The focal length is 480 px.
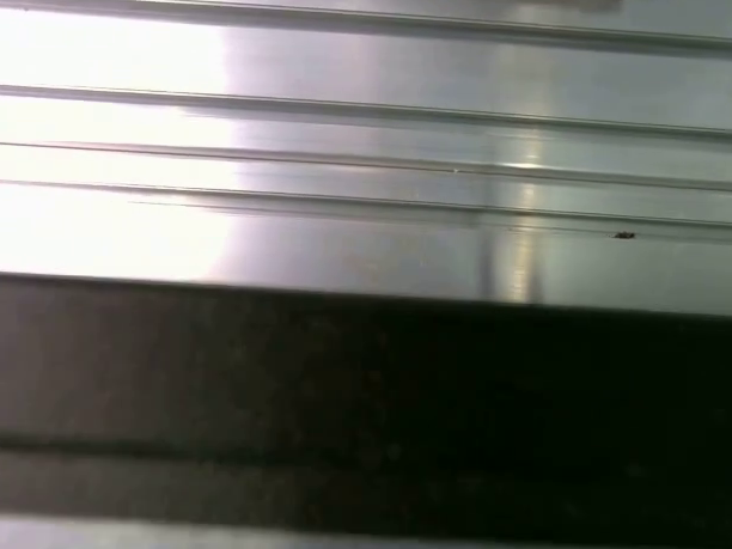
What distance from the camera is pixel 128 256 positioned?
0.655 feet

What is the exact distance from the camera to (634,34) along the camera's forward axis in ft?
0.66

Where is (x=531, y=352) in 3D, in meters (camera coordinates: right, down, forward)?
(0.049, 0.023, 0.139)

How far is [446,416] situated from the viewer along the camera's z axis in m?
0.14

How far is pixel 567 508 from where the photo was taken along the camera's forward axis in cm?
13.6

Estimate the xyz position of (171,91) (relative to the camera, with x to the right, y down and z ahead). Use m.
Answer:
(-0.081, -0.077, 0.197)

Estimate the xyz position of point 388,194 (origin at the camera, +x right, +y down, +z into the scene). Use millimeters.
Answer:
(9, -34, 204)

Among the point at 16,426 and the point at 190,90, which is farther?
the point at 190,90

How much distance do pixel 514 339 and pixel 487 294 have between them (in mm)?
66

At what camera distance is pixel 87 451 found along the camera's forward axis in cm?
12.9

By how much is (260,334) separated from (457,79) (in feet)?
0.45

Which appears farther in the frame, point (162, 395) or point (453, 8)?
point (453, 8)

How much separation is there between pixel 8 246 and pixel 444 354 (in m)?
0.19

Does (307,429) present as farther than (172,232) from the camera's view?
No

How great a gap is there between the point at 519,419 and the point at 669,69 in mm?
168

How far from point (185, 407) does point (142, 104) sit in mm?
135

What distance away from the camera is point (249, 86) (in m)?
0.20

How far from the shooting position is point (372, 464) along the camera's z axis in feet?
0.44

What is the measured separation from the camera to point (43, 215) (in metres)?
0.20

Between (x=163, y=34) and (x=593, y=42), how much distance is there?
18.2cm

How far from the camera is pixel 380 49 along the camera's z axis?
19.9 cm
